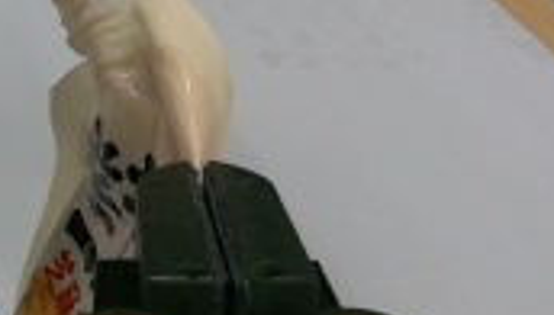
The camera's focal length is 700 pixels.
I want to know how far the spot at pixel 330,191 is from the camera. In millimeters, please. around 321 mm
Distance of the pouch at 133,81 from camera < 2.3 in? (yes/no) no
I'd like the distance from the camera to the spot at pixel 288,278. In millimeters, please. around 79 mm
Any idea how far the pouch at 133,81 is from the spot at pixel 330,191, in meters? around 0.217 m
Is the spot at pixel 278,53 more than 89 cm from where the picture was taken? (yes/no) no
